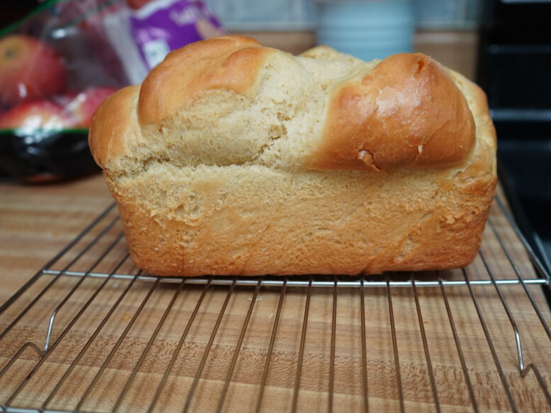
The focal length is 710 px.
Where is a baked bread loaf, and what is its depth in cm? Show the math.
Position in the image: (298, 164)
Opposite edges: (95, 158), (495, 167)
Size in the image = √((495 - 95)² + (167 - 158)²) = 400 px
True size ≈ 26.0 cm
Depth = focal length · true size / size in the image = 710 · 26.0 / 400 = 46.1 cm
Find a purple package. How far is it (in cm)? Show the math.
Position in the image: (171, 25)
Opposite edges: (134, 39), (209, 10)
Size in the image = √((209 - 134)² + (39 - 10)²) = 80 px
True size ≈ 8.1 cm
Depth = focal length · true size / size in the image = 710 · 8.1 / 80 = 71.9 cm
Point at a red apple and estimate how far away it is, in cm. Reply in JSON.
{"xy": [23, 69], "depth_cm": 65.3}
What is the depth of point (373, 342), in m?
0.433
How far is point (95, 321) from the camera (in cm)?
45.8
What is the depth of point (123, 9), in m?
0.695
